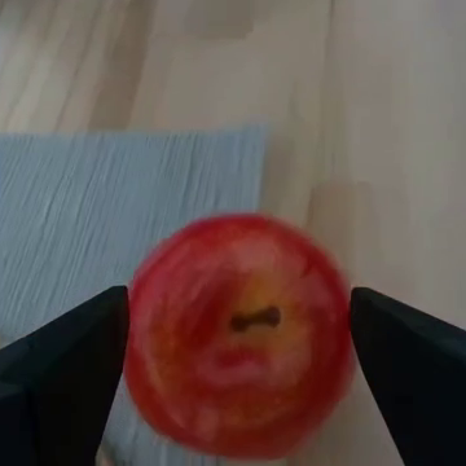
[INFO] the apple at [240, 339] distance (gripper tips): 0.013 m
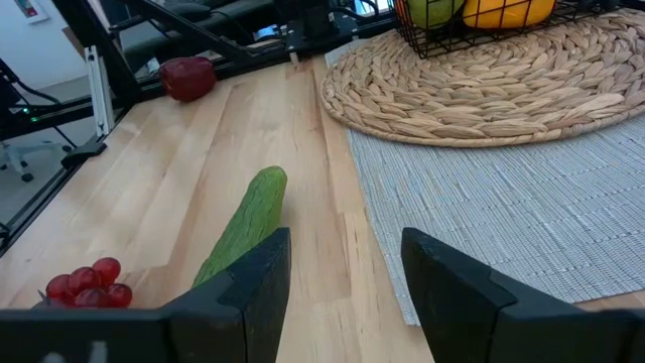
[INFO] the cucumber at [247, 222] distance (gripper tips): 0.129 m
